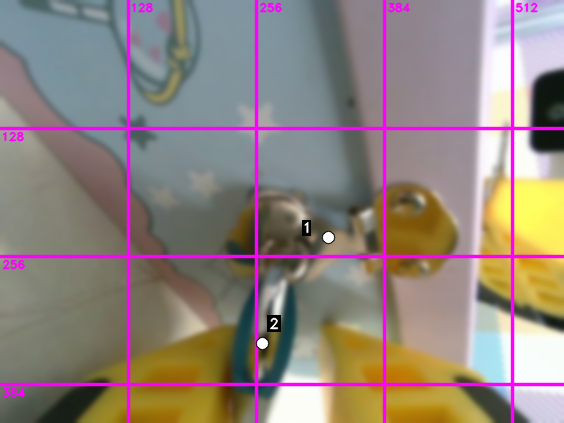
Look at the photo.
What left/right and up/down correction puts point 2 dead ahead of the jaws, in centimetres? The horizontal and vertical correction to target point 2 is 0.4 centimeters to the left and 2.1 centimeters up.
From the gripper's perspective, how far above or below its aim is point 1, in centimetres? The end-effector-frame vertical offset from the gripper line to point 1 comes out to 4.1 centimeters up.
